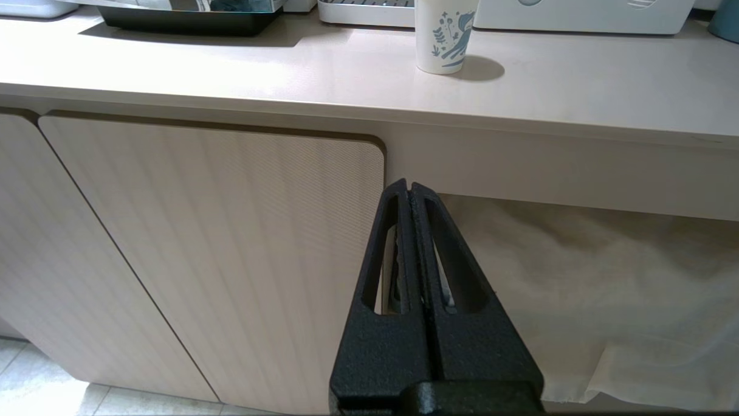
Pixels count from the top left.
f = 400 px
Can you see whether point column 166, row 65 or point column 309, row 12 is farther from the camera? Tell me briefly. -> Point column 309, row 12.
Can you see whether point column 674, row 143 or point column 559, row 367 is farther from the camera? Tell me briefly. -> Point column 559, row 367.
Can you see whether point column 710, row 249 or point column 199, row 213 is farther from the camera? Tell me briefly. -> Point column 710, row 249.
